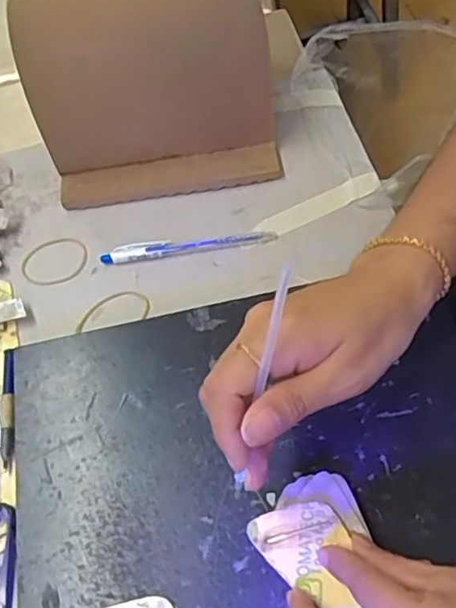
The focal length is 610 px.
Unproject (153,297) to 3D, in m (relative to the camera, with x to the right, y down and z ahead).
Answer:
(-0.057, -0.004, 0.475)

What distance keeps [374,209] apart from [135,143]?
20.4cm

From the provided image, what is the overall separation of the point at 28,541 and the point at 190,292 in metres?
0.20

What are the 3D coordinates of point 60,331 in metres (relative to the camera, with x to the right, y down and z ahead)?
(-0.127, 0.021, 0.472)

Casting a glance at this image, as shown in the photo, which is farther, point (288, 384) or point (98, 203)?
point (98, 203)

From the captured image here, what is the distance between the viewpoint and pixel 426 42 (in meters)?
0.61

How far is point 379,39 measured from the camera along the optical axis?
609 millimetres

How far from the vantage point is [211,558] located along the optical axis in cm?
35.7

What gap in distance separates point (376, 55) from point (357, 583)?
514 millimetres

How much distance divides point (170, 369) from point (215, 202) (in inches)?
6.34

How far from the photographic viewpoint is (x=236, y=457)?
0.28 metres

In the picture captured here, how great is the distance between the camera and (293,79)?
556 millimetres

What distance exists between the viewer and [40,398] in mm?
418

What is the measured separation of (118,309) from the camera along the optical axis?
0.47 m

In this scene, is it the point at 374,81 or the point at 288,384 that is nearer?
the point at 288,384

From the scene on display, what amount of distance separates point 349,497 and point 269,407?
0.12 metres

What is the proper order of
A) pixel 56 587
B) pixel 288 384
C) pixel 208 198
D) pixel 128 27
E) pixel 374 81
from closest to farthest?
pixel 288 384
pixel 56 587
pixel 128 27
pixel 208 198
pixel 374 81

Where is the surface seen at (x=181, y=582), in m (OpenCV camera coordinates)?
(-0.026, 0.162, 0.352)

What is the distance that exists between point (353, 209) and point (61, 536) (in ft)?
1.04

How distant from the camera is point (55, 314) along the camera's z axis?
18.86 inches

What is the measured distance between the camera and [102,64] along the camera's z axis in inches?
18.72

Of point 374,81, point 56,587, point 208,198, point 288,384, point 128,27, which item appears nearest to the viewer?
point 288,384

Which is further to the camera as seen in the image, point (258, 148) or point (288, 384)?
point (258, 148)
